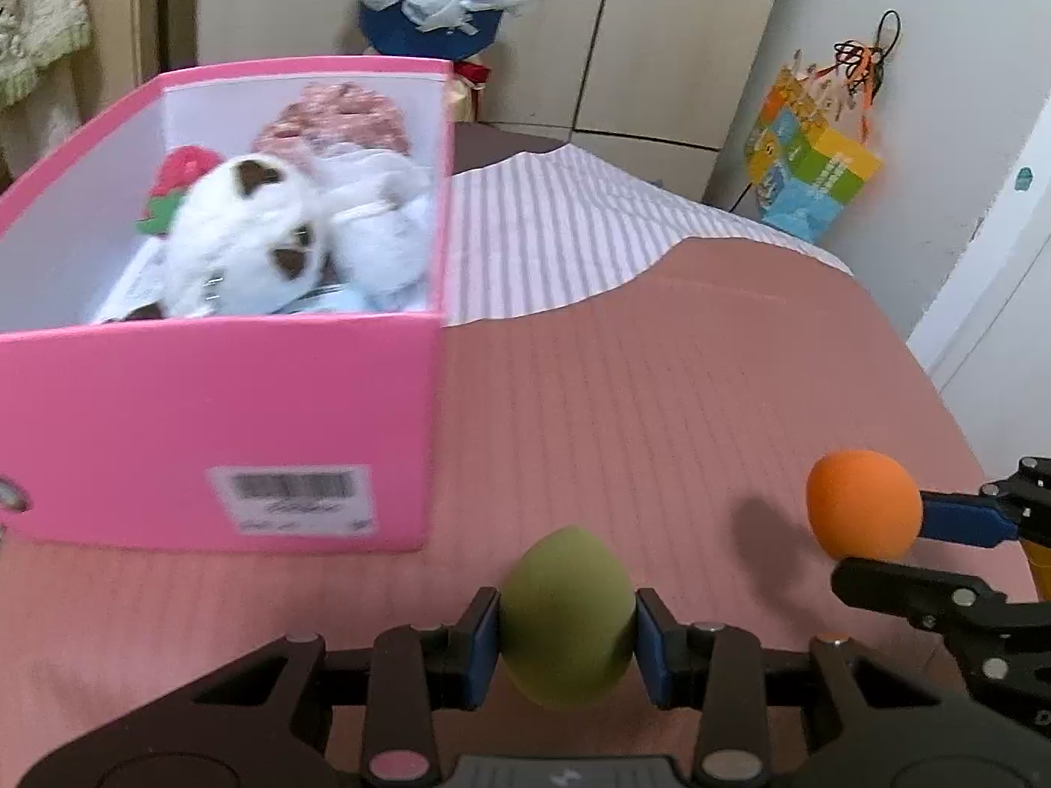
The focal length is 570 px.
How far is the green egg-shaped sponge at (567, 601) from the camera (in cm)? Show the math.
Physical span: about 4.6 cm
Edges: (565, 528), (570, 707)
Span in the image = sqrt((570 - 565)^2 + (707 - 528)^2) = 179 px
Distance = focal length * physical span / span in the image = 570 * 4.6 / 179 = 14.6 cm
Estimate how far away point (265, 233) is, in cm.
20.0
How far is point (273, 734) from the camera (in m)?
0.063
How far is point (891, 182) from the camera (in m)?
0.651
